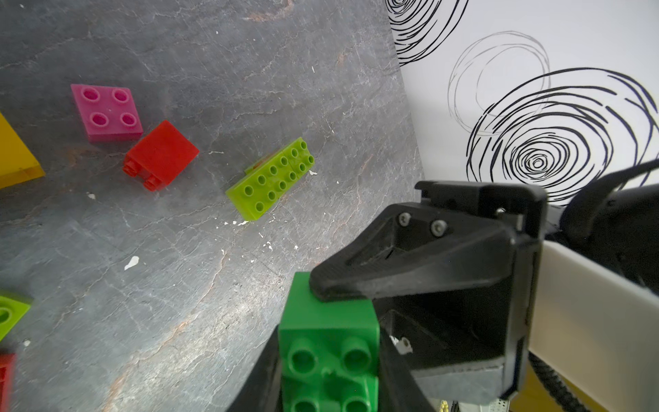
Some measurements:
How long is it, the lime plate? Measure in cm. 10.0
